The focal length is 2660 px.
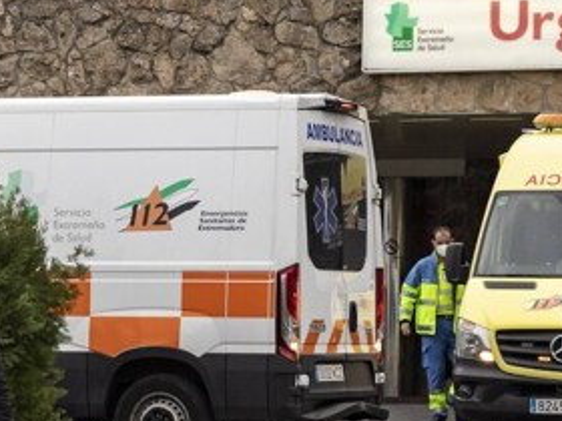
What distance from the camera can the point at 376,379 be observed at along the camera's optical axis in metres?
19.7

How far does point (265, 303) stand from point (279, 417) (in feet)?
2.62

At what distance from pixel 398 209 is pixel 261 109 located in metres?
11.4

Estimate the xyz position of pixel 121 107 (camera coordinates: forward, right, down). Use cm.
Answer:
(1910, -114, -74)

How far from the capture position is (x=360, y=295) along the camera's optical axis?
19617 mm

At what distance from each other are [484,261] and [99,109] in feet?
13.4

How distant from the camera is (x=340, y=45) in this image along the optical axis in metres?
27.1

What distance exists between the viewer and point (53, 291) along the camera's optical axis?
54.2 feet

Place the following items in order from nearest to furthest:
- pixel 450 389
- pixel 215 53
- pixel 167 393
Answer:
1. pixel 167 393
2. pixel 450 389
3. pixel 215 53

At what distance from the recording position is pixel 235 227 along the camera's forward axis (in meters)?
18.7

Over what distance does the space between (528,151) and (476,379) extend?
95.0 inches

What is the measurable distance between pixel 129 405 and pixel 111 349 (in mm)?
421

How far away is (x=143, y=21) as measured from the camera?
1088 inches

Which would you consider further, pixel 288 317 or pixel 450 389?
pixel 450 389

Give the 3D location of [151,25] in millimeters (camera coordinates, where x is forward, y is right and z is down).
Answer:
(27629, -1341, -1924)

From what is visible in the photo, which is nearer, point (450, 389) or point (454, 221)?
point (450, 389)

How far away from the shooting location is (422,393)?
1179 inches

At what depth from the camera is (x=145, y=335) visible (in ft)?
62.0

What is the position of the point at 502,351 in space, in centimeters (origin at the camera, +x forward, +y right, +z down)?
(2074, 173, 110)

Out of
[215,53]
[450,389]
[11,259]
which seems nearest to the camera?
[11,259]

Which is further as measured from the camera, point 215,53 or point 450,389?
point 215,53

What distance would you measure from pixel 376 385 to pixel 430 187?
430 inches

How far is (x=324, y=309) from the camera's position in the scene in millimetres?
18921
